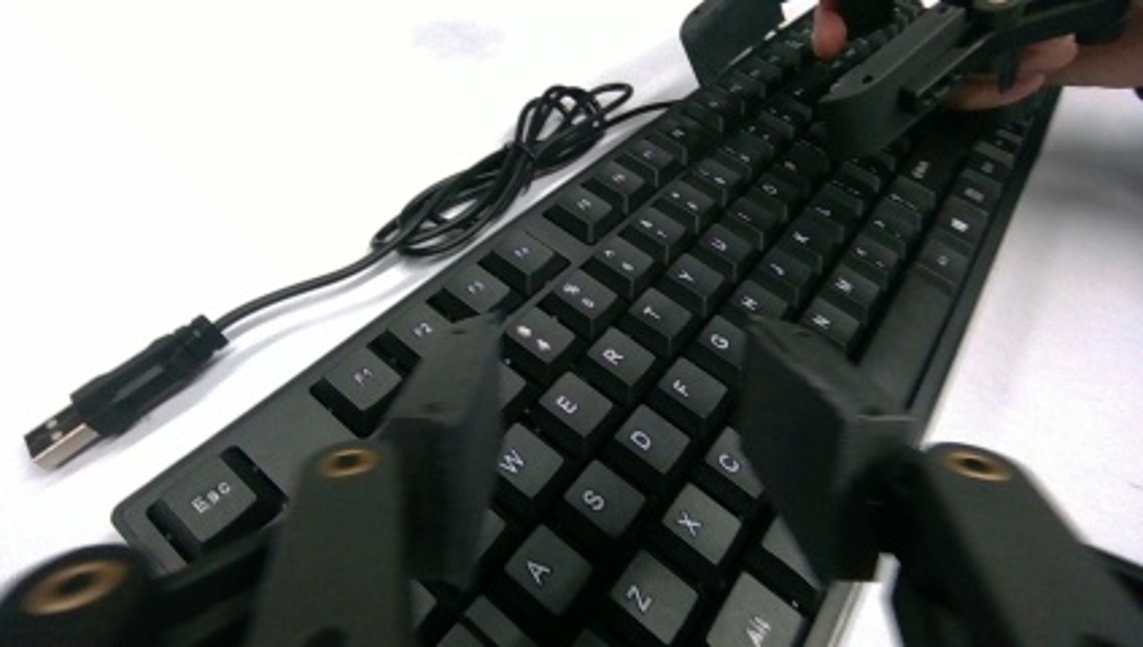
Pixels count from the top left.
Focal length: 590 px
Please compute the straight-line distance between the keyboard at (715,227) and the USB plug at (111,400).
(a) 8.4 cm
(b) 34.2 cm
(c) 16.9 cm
(c) 16.9 cm
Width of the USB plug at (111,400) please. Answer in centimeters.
1.2 cm.
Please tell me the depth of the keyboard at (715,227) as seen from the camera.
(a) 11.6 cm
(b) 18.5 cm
(b) 18.5 cm
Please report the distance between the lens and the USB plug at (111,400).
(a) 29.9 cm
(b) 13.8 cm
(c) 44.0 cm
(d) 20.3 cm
(b) 13.8 cm
